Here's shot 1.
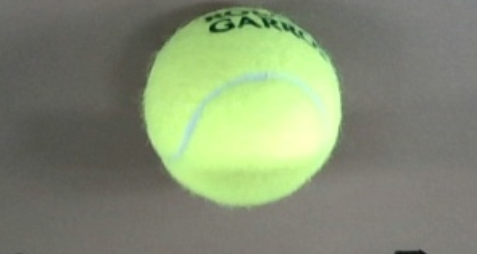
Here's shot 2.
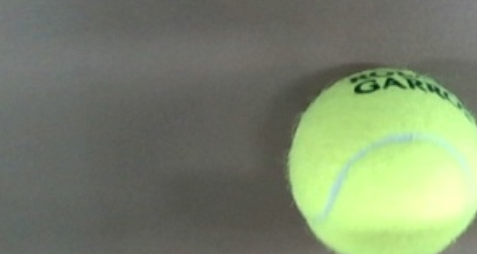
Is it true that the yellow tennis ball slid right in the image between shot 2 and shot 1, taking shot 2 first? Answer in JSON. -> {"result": "no"}
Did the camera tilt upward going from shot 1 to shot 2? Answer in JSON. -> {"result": "yes"}
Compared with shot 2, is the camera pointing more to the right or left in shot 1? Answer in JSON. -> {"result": "right"}
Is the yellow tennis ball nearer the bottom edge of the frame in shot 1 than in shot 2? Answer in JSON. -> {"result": "no"}
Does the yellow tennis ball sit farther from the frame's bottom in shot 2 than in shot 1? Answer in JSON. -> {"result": "no"}
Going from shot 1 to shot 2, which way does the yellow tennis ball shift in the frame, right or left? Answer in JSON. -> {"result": "right"}
